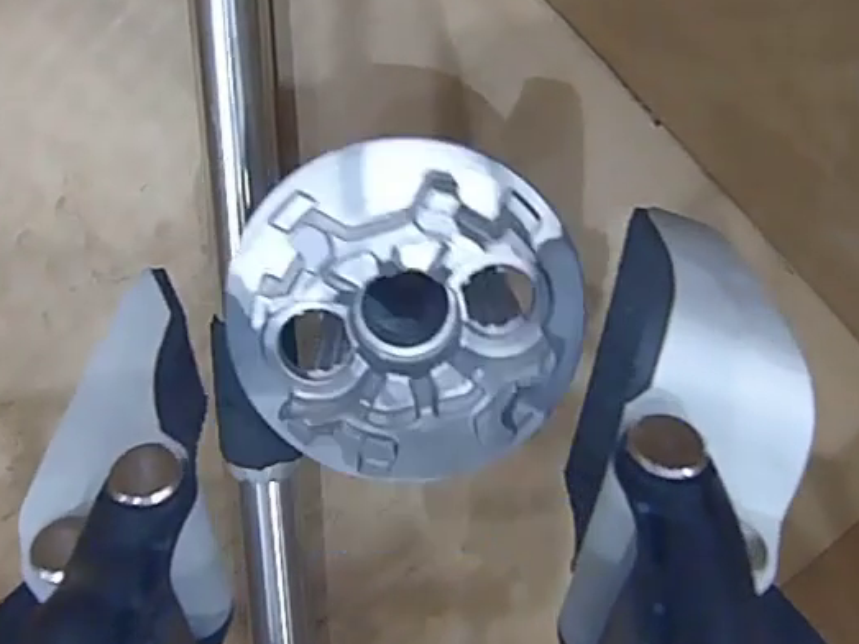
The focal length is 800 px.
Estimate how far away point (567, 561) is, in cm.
20.3
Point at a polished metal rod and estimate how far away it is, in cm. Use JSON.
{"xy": [225, 25], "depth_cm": 15.2}
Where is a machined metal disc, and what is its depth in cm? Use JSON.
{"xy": [403, 327], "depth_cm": 12.9}
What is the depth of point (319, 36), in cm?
16.9
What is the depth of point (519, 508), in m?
0.199
